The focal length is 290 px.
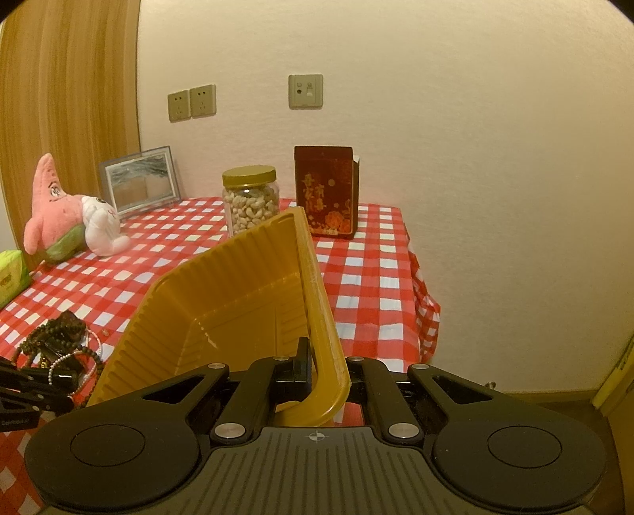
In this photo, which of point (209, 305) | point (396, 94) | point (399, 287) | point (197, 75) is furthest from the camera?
point (197, 75)

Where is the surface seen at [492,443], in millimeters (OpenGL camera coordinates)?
(37, -36, -47)

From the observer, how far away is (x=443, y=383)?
0.257 feet

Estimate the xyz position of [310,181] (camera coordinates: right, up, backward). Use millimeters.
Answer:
(-10, 162, -498)

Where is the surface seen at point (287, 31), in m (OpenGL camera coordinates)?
(-0.072, 0.600, -0.545)

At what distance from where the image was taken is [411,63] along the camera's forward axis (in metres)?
0.534

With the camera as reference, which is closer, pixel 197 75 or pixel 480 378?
pixel 197 75

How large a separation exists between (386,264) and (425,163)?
35.3 cm

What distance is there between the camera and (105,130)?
60.9cm

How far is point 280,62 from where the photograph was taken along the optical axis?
59.3cm

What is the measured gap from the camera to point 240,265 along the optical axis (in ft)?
1.046

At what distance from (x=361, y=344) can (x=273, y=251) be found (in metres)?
0.135

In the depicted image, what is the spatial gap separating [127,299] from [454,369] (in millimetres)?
999

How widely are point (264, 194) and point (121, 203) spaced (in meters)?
0.489

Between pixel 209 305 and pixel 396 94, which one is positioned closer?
pixel 209 305

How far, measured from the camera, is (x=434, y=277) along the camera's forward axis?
78.9 cm

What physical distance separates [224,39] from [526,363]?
4.689ft

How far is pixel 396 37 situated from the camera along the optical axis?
506mm

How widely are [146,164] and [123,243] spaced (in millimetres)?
308

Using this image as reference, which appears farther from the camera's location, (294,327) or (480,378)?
(480,378)

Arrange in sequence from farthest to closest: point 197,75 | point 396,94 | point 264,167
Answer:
point 197,75, point 396,94, point 264,167

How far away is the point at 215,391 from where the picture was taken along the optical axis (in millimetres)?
77

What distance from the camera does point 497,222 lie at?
671 millimetres
